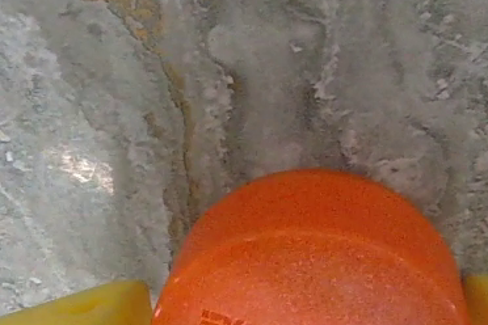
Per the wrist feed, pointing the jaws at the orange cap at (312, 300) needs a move up.
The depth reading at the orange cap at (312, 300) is 3 inches.
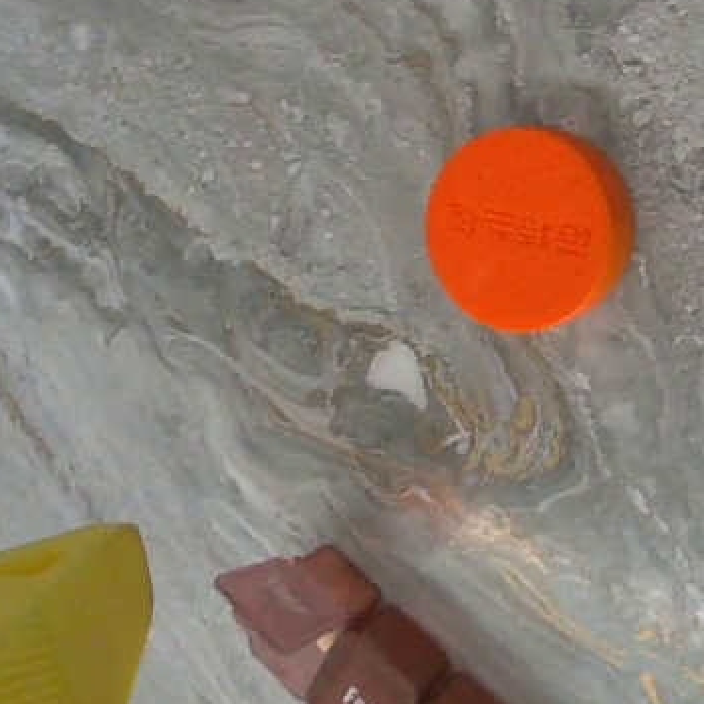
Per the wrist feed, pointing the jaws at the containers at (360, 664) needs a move down.
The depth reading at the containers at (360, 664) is 9 inches.
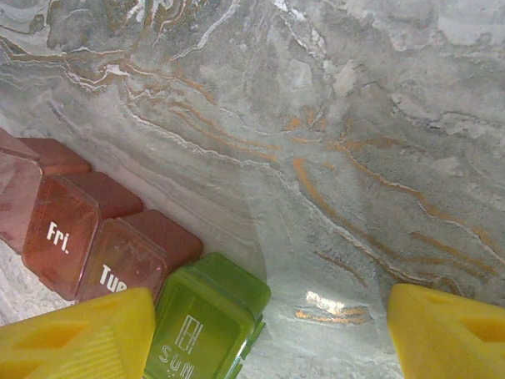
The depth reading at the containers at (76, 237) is 4 inches.
